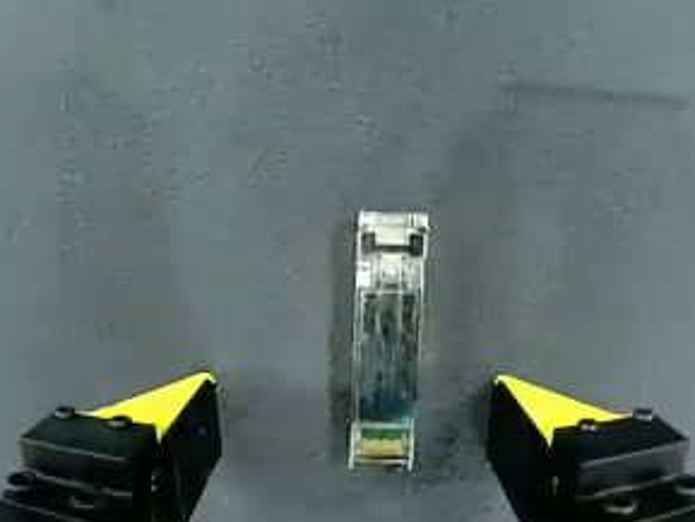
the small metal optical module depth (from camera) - 4.2 inches
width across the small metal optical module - 0.6 inches
